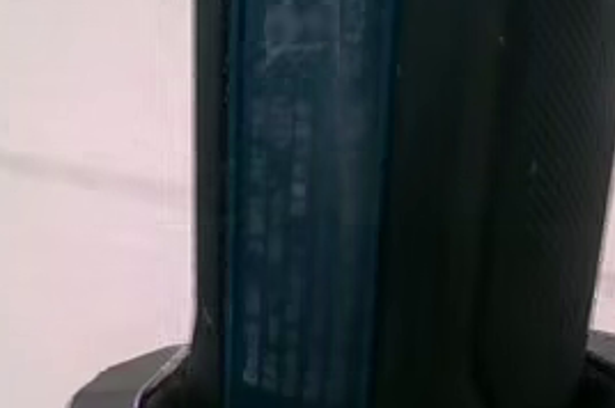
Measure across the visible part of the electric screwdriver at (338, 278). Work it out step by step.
Physical size ≈ 3.2 cm
Endpoints: (197, 276), (592, 284)
Size in the image = √((592 − 197)² + (284 − 276)²) = 395 px
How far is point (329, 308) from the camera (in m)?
0.066
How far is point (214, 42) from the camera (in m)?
0.066
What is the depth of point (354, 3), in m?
0.060
